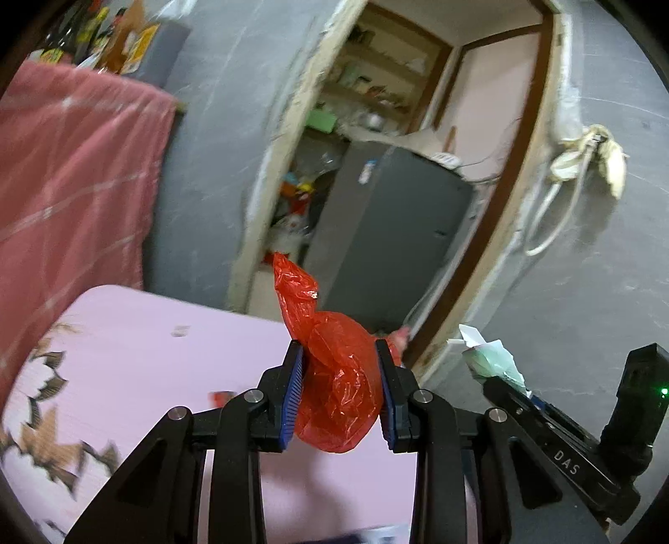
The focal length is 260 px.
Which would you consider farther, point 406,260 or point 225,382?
point 406,260

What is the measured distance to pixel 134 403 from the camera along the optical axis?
14.8cm

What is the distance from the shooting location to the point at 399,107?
60.33 inches

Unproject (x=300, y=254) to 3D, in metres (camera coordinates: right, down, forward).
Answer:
(-0.217, -0.171, 1.563)

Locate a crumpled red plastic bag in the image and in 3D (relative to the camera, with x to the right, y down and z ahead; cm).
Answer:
(335, 377), at (0.0, 3.7, 9.5)

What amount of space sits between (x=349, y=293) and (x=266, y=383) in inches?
40.96

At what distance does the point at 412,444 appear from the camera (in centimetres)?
6.4

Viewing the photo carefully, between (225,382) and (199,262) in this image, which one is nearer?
(225,382)

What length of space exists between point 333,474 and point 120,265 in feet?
1.43

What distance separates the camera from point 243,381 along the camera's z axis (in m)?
0.23

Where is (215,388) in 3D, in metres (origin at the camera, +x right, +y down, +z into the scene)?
(-0.112, 0.099, 0.205)

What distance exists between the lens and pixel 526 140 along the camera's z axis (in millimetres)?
592

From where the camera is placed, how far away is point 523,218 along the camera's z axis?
2.117ft

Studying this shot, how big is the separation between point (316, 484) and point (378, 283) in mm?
1002

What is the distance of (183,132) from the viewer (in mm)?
391

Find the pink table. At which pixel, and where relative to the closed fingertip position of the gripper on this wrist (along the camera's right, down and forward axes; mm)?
(159,360), offset (-172, 42, 68)

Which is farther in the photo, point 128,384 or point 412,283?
point 412,283

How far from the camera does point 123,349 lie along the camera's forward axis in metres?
0.18

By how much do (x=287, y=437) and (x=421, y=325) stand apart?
0.98m
